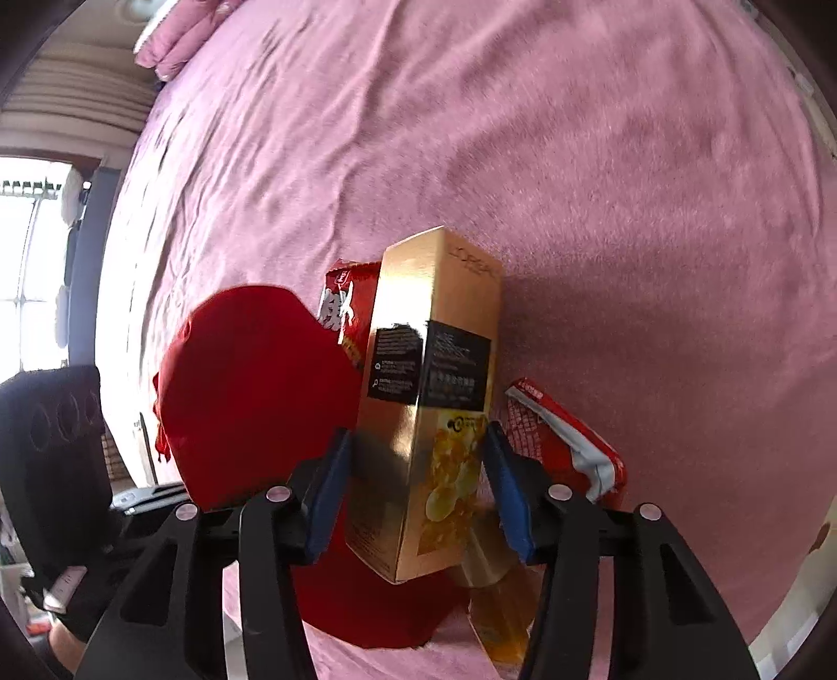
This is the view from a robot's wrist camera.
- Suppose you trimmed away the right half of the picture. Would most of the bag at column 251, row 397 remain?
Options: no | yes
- yes
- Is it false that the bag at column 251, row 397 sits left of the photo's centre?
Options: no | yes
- no
